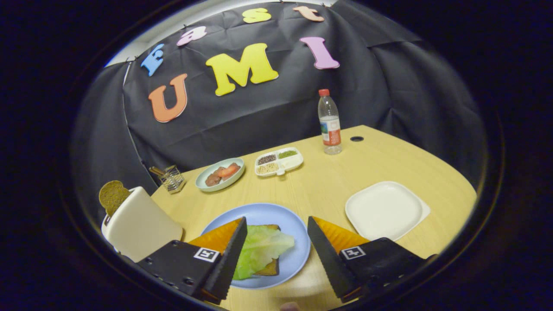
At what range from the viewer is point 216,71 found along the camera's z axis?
566 millimetres

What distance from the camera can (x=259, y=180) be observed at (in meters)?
0.407

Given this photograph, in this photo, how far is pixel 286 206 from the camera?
27.9 cm

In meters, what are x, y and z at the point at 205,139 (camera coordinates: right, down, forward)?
(-0.426, -0.119, 0.699)

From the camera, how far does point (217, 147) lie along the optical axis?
2.391 ft

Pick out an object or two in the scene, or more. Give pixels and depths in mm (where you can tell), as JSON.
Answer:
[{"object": "white toaster", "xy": [140, 224]}, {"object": "small wire holder", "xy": [172, 177]}, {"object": "wooden table", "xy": [328, 181], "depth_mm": 322}, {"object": "water bottle", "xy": [329, 123]}, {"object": "white square tray", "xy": [384, 210], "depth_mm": 181}, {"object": "pale green leafy greens", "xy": [262, 249], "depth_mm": 154}]

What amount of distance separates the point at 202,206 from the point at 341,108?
2.894 feet

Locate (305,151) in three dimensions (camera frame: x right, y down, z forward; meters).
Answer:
(0.096, -0.029, 0.529)

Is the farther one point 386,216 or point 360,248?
point 386,216

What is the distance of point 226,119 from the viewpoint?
0.683m

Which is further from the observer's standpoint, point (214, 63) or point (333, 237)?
point (214, 63)

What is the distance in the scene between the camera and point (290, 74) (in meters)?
0.628

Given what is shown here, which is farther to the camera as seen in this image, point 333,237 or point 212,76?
point 212,76

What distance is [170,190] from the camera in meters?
0.431

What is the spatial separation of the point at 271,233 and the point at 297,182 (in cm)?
18.8

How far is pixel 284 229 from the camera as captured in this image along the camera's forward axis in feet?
0.682

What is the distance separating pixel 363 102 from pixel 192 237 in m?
1.068

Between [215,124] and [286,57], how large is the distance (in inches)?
23.38
